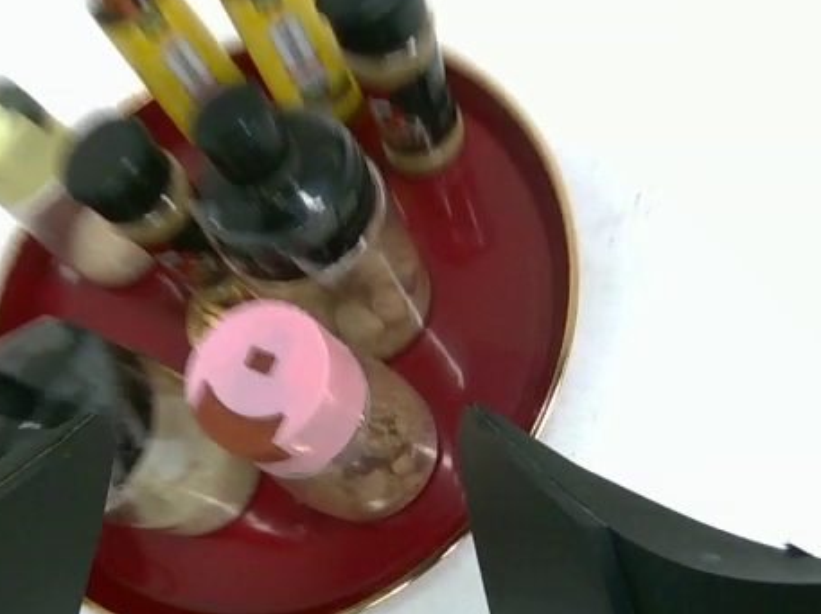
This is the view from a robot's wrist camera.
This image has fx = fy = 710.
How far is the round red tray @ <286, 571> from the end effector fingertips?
Around 166 millimetres, I'd say.

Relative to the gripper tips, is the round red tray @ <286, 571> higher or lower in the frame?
The round red tray @ <286, 571> is lower in the frame.

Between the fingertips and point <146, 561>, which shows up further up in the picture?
In the picture, the fingertips appear further up.

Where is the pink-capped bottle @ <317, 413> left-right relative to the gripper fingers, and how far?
My estimate is 8 millimetres to the right.

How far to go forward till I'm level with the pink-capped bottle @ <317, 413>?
The pink-capped bottle @ <317, 413> is 31 millimetres ahead.

